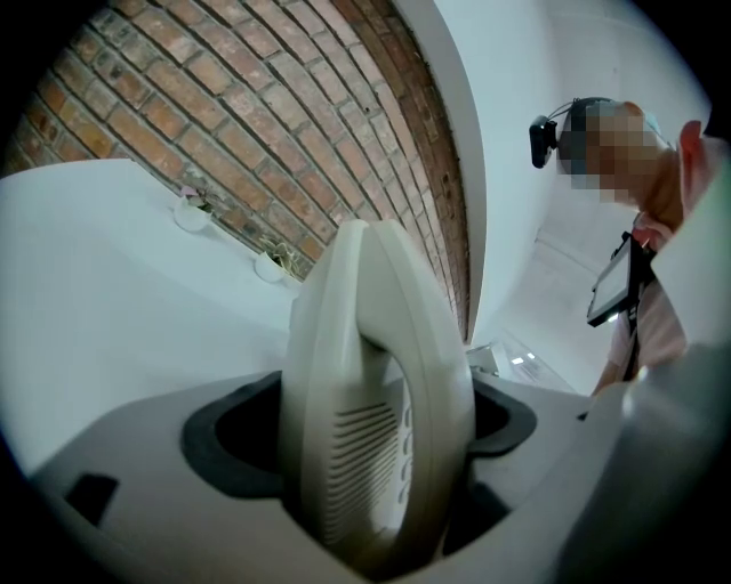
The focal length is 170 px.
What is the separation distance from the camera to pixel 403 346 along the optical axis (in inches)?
2.97

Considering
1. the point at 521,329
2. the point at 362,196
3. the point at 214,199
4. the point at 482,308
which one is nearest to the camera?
the point at 214,199

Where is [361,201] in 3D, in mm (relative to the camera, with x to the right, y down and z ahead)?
(-12, -242, 441)

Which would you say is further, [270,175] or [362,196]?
[362,196]

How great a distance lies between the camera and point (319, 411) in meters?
0.070

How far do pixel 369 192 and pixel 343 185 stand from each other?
8.1 centimetres

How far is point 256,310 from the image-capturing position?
224 mm

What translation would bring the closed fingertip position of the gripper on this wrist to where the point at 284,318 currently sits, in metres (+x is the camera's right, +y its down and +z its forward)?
(-0.143, -0.004, 0.161)

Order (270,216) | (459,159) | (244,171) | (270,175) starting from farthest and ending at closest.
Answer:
(459,159) → (270,216) → (270,175) → (244,171)

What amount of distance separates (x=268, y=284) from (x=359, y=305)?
28.2cm

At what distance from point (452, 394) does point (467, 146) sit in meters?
0.670

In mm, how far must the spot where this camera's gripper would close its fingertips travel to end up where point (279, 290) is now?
285

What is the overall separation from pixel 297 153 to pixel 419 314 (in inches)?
16.12

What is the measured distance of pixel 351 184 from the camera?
39.9 cm

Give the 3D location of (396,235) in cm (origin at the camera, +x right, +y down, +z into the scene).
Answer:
(1.7, -3.0, 9.3)

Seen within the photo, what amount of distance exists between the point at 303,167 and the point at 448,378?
17.09 inches

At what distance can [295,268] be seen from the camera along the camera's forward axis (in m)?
0.325

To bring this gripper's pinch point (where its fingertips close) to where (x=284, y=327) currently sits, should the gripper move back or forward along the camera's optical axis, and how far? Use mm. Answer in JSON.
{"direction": "forward", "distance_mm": 145}

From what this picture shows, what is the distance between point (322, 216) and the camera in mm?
409

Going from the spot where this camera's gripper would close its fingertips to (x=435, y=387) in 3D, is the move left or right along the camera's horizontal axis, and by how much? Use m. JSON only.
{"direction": "right", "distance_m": 0.022}

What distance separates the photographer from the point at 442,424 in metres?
0.059

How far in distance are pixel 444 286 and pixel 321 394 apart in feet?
3.580

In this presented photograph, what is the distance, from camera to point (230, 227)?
0.303 metres

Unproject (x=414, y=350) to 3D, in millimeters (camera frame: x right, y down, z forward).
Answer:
(21, 27, 72)

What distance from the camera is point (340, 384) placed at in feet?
0.248

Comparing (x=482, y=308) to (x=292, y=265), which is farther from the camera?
(x=482, y=308)

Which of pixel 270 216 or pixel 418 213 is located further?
pixel 418 213
